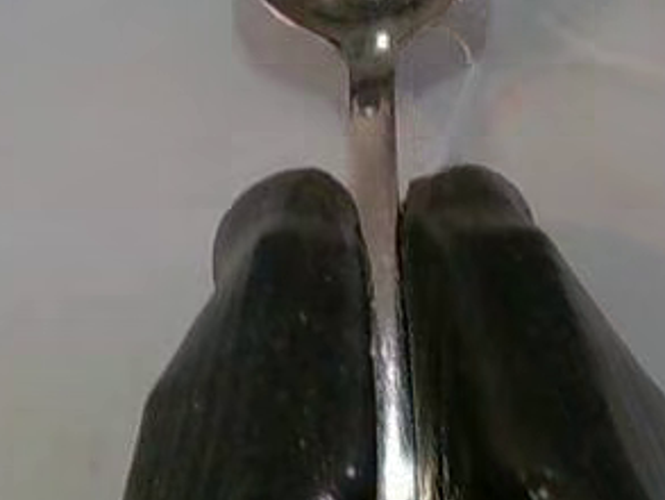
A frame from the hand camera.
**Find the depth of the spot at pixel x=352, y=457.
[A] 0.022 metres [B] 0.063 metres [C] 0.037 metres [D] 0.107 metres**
B

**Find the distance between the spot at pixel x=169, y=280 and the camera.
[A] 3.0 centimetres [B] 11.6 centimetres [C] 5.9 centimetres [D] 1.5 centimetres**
B

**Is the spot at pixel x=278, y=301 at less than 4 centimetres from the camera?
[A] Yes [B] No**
B

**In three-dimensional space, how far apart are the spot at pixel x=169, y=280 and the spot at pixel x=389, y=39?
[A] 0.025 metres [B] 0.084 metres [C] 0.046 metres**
C

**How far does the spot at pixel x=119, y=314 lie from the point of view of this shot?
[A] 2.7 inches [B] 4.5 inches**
B

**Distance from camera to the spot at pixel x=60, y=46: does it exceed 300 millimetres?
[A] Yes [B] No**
B

